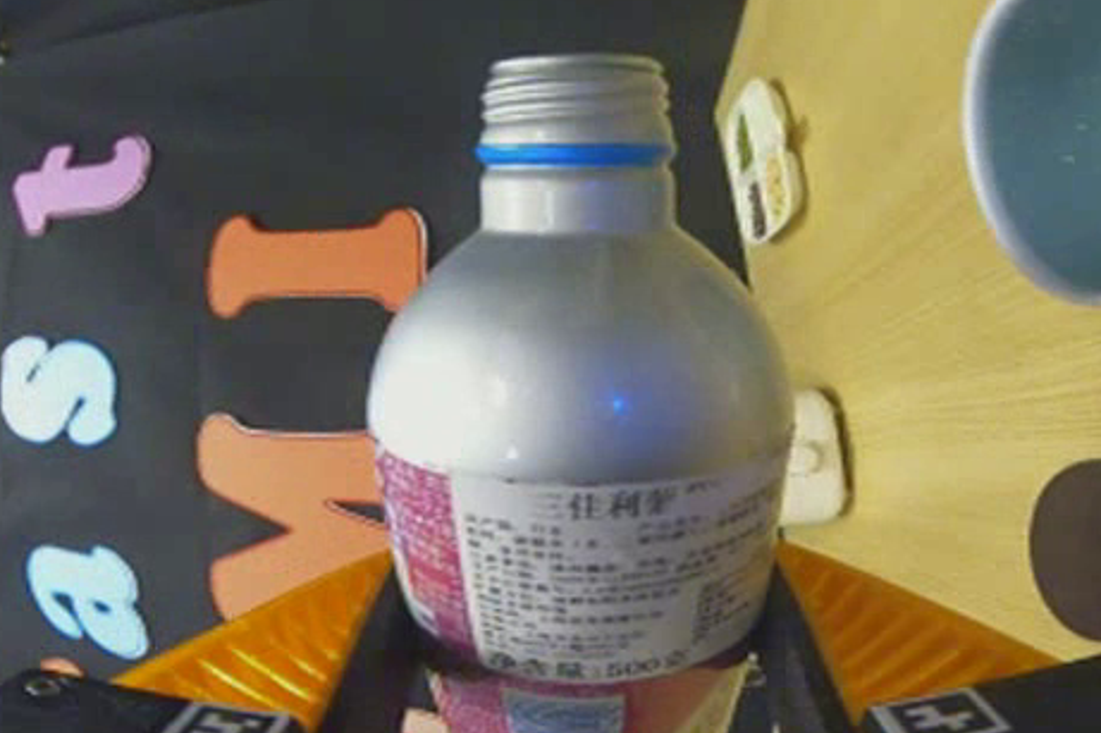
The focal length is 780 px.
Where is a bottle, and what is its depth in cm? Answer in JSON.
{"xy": [579, 419], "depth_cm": 9.2}
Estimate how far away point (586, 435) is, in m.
0.092
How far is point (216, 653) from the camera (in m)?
0.094
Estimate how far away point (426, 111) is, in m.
0.943
